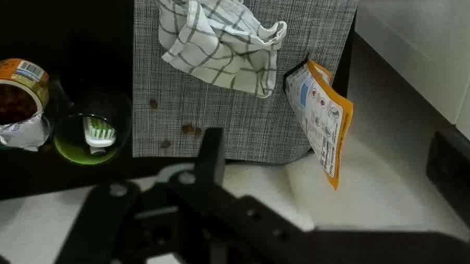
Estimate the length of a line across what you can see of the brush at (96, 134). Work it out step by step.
Physical span ≈ 4.3 cm
Opposite edges: (84, 136), (116, 132)
Span in pixels = √((116 − 84)² + (136 − 132)²) = 32 px
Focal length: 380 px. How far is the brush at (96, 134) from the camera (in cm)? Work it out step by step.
Depth = focal length × physical span / span in pixels = 380 × 4.3 / 32 = 51.1 cm
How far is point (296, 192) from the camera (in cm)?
68.2
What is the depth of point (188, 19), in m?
0.459
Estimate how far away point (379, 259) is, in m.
0.086
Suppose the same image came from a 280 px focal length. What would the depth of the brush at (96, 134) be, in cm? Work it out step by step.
Depth = focal length × physical span / span in pixels = 280 × 4.3 / 32 = 37.6 cm
